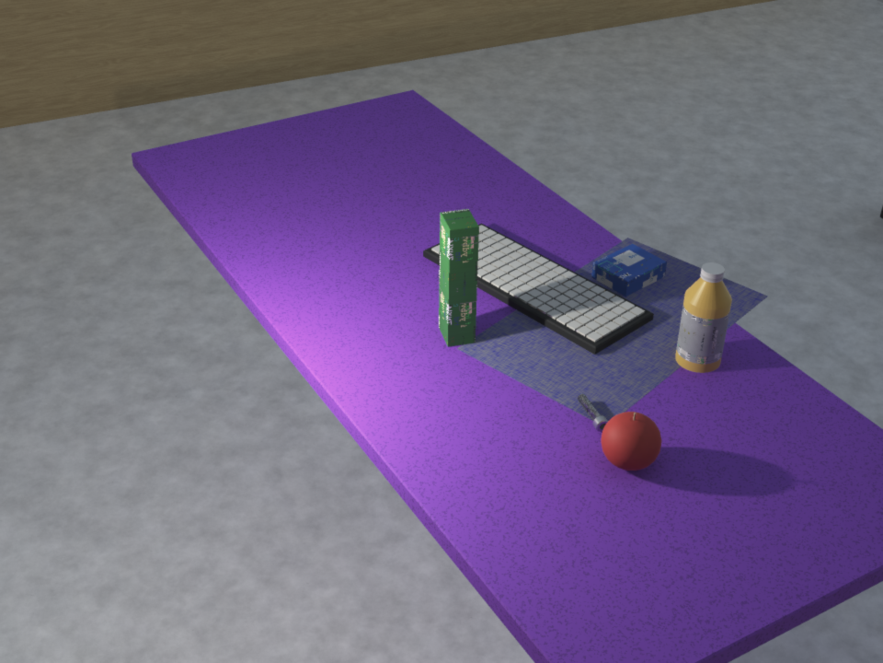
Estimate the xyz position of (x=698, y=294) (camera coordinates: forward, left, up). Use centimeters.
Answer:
(157.6, -34.3, 5.0)

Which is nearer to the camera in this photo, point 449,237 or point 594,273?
point 449,237

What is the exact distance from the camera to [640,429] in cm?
142.5

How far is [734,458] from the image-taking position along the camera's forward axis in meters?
1.484

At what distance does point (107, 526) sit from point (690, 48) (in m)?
3.259

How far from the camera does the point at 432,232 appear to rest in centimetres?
193.7

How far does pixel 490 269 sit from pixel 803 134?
268.3 centimetres

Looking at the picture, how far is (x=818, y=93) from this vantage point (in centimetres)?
443.8

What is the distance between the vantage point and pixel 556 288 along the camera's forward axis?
5.807 ft

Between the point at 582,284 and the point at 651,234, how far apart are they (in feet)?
6.045

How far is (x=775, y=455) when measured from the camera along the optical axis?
1489mm

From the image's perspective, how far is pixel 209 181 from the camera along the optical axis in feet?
6.803

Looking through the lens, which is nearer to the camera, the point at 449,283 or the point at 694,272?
the point at 449,283

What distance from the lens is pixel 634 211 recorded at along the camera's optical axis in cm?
367.5

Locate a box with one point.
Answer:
(628,270)

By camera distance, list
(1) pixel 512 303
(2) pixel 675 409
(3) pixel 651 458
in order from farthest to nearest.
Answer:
(1) pixel 512 303, (2) pixel 675 409, (3) pixel 651 458

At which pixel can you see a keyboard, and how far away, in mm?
(552,293), 1759 mm

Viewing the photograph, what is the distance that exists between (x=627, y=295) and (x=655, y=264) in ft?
0.228

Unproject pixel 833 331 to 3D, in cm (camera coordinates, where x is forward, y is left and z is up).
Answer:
(314.9, -104.7, 0.1)
